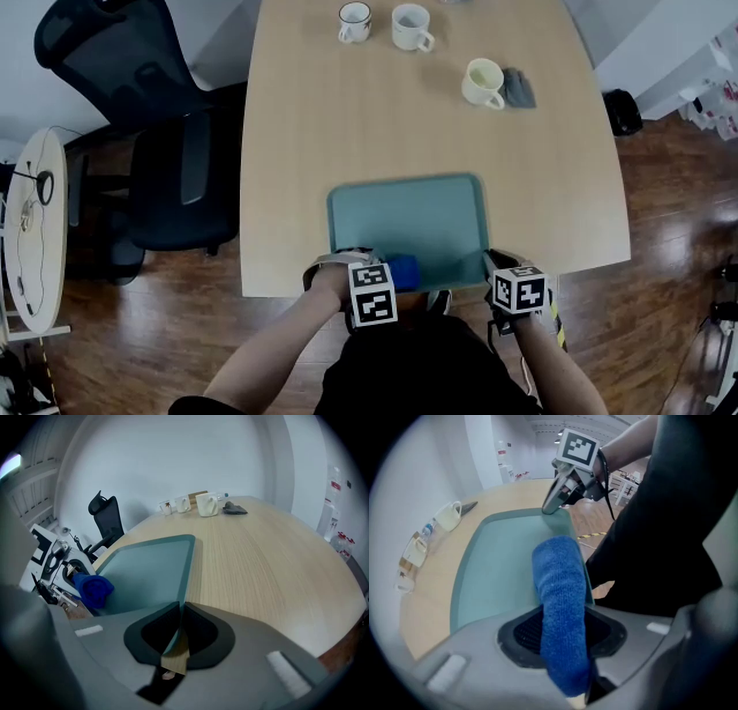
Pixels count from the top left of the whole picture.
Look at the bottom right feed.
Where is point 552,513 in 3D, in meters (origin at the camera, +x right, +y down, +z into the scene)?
(-0.008, -0.127, 0.214)

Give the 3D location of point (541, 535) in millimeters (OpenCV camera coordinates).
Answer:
(-31, -54, 177)

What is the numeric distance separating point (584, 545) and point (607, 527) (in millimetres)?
684

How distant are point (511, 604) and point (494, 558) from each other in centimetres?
9.4

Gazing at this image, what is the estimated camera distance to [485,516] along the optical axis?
0.728ft

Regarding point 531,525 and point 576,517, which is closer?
point 531,525

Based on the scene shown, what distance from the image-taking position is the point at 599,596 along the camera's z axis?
0.832m

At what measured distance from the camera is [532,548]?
0.528 ft

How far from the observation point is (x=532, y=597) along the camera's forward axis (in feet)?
0.395

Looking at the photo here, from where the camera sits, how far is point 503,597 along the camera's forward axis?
4.60 inches

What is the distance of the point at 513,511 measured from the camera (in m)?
0.204

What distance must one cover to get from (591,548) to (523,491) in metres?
1.018

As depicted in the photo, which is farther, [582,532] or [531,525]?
[582,532]

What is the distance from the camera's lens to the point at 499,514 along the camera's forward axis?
7.94 inches

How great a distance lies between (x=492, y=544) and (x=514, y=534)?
0.057 metres

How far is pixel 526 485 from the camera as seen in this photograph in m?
0.355

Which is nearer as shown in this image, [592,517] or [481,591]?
[481,591]
